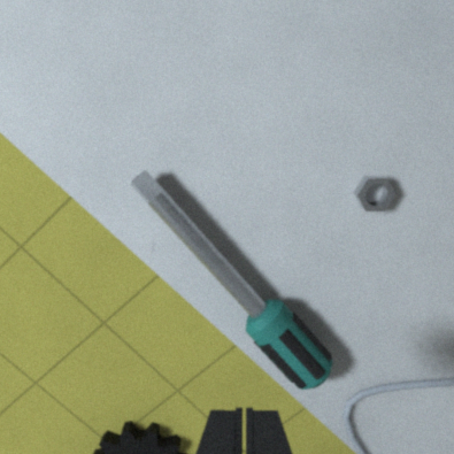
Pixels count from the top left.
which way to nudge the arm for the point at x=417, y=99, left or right To reach the point at x=417, y=99, the hand has to go right.
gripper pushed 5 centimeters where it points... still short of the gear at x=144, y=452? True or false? True
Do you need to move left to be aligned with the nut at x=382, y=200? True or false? False
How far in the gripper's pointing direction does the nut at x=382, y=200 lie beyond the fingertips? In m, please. Along the gripper's pointing direction, the nut at x=382, y=200 lies ahead of the fingertips by 0.093 meters.
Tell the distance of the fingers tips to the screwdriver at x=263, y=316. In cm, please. The gap from the gripper tips to the screwdriver at x=263, y=316 is around 8.0 centimeters.
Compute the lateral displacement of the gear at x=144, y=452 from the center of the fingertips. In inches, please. To be in line with the gear at x=144, y=452, the fingertips should slide 1.9 inches left.
